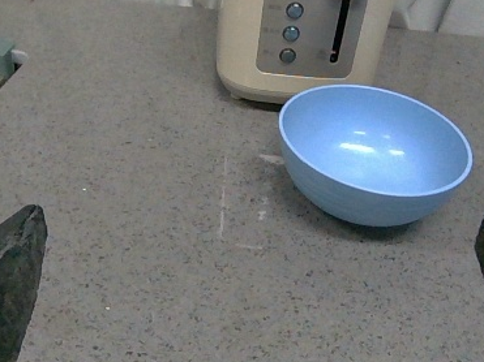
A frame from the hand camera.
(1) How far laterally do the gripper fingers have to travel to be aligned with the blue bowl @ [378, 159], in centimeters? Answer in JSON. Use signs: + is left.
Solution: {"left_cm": -13.0}
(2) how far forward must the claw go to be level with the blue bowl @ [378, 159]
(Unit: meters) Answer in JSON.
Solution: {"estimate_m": 0.278}
